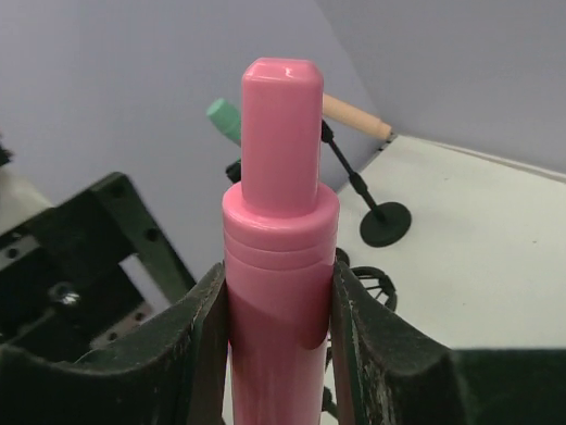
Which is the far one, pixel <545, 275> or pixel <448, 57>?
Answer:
Pixel <448, 57>
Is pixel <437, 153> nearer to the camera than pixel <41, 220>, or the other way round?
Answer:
Pixel <41, 220>
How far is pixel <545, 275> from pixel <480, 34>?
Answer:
About 37.5 centimetres
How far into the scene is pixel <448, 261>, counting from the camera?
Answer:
About 72.7 centimetres
